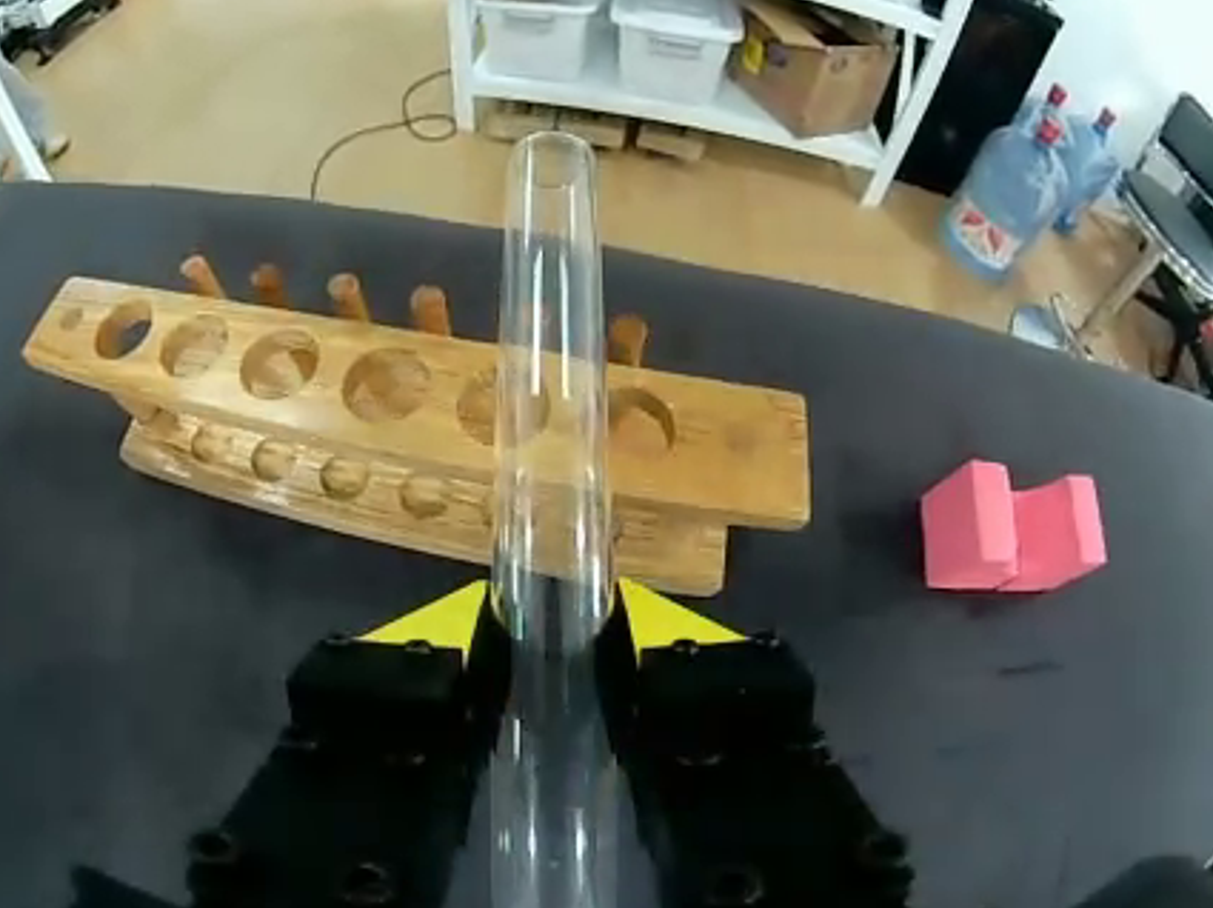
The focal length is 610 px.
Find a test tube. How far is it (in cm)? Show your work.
Position in the image: (546, 558)
Edges: (489, 599), (615, 599)
Span in pixels = 615 - 489 = 126 px
True span: about 2.2 cm
Depth = focal length * true span / span in pixels = 610 * 2.2 / 126 = 10.7 cm
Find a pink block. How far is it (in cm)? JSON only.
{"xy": [1008, 526], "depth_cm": 17.8}
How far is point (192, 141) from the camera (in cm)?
156.9
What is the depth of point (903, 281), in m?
1.350
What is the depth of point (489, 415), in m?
0.144
